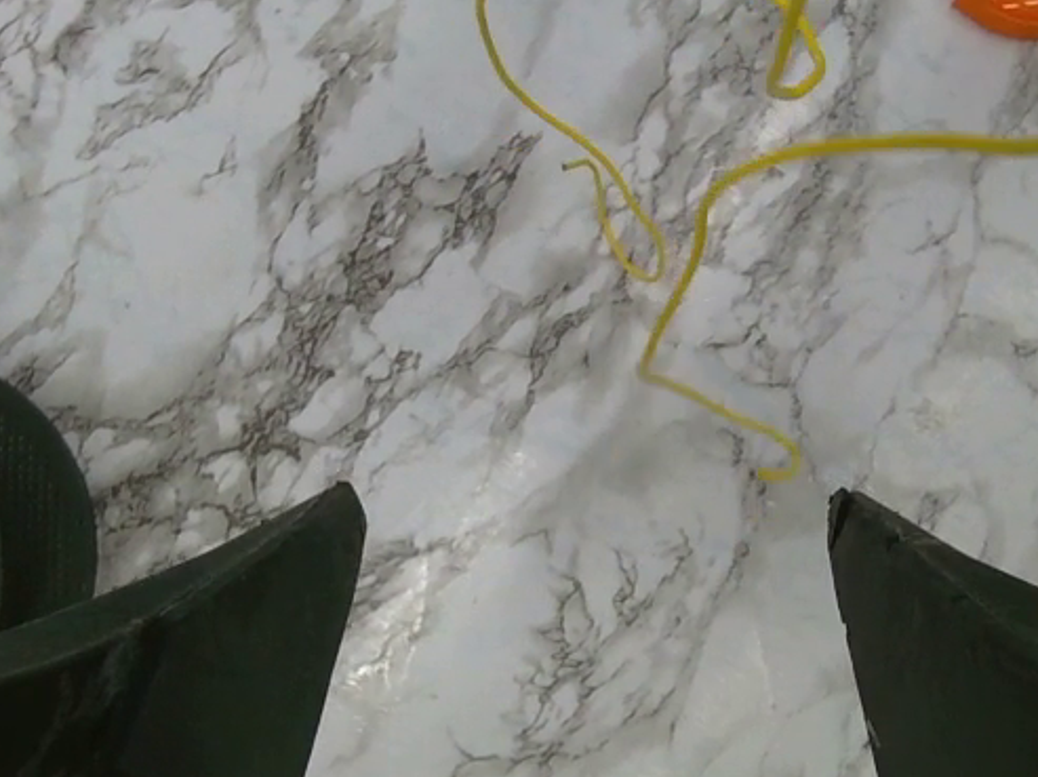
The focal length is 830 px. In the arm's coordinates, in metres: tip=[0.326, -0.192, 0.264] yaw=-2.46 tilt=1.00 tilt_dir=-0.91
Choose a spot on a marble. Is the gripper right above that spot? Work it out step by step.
Marble: at (270, 241)
Spot straight below the gripper: (601, 513)
Error right in the picture ≈ -0.160 m
Error up in the picture ≈ 0.131 m
Picture right, in the arm's axes = (cos(yaw), sin(yaw)) = (cos(-2.46), sin(-2.46)) = (-0.777, -0.630)
Picture up, in the arm's axes = (-sin(yaw), cos(yaw)) = (0.630, -0.777)
Move = error right * picture right + error up * picture up = -0.160 * (-0.777, -0.630) + 0.131 * (0.630, -0.777) = (0.207, -0.001) m
Target = tip + move = (0.326, -0.192) + (0.207, -0.001) = (0.533, -0.193) m
Length of the move = sqrt(0.207^2 + (-0.001)^2) = 0.207 m
Lined up (within 0.02 m)? 0.207 >= 0.02, so no
